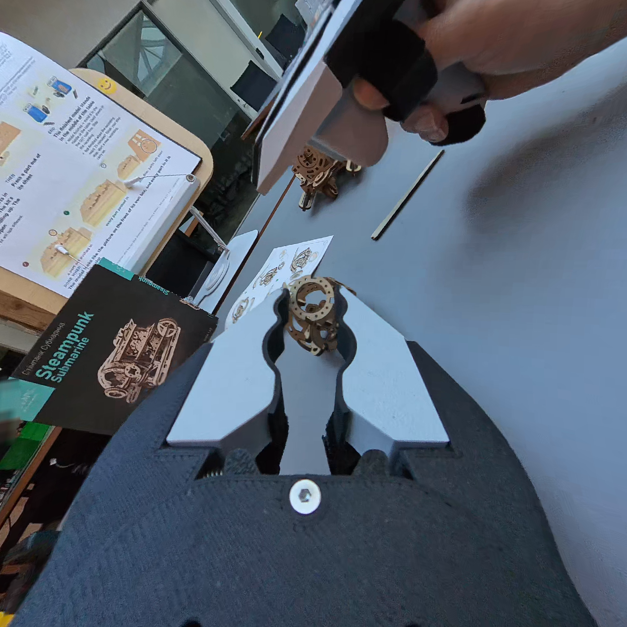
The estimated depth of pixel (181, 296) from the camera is 1268 mm.
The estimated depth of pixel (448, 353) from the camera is 144 mm.
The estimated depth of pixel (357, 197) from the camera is 301 mm.
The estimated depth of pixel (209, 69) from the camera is 3871 mm.
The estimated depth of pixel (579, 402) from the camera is 100 mm.
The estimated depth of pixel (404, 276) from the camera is 194 mm.
